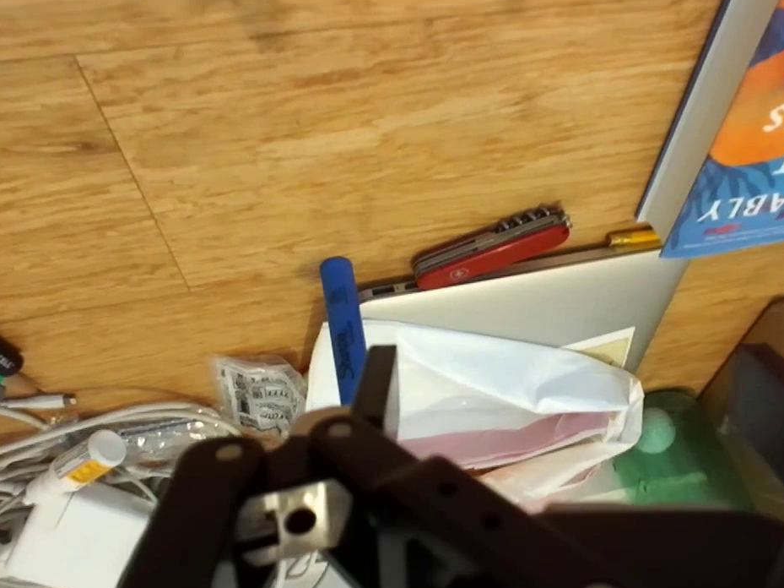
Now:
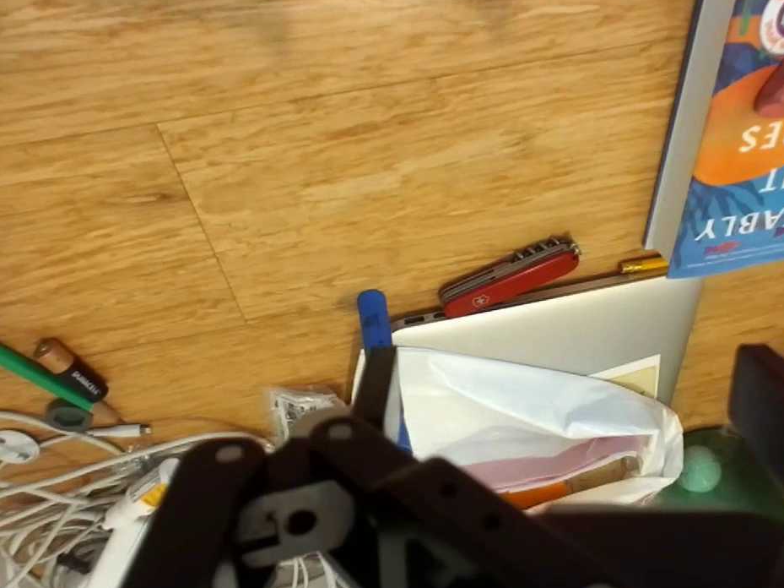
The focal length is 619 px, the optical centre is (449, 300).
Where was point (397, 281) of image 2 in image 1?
[366, 248]
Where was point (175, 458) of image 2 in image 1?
[107, 430]
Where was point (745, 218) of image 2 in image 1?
[752, 200]
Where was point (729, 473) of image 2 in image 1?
[681, 432]
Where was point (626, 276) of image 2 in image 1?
[613, 249]
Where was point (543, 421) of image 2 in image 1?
[513, 396]
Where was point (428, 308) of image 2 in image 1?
[398, 277]
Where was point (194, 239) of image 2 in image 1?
[127, 197]
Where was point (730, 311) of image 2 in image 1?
[708, 283]
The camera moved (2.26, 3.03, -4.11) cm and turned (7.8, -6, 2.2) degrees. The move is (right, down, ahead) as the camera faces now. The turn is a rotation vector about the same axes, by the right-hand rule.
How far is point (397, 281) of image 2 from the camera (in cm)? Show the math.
Same point in image 1: (366, 248)
Lens distortion: small
Corrected for the turn = (366, 248) rotated by (-7.8, 6, -2.2) degrees = (431, 335)
Shift in y = 335 - 281 = 54 px
Pixels from centre = 335 - 300 = 35 px
Depth = (focal length * move down - pixels from centre * move ahead) / shift = (619 * 3.03 - 35 * (-4.11)) / 54 = (1875.57 - (-143.85)) / 54 = 2019.42 / 54 = 37.4 cm
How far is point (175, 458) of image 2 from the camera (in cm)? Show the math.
Same point in image 1: (107, 430)
Lens distortion: small
Corrected for the turn = (107, 430) rotated by (-7.8, 6, -2.2) degrees = (183, 524)
Shift in y = 524 - 458 = 66 px
Pixels from centre = 524 - 300 = 224 px
Depth = (focal length * move down - pixels from centre * move ahead) / shift = (619 * 3.03 - 224 * (-4.11)) / 66 = (1875.57 - (-920.64)) / 66 = 2796.21 / 66 = 42.4 cm
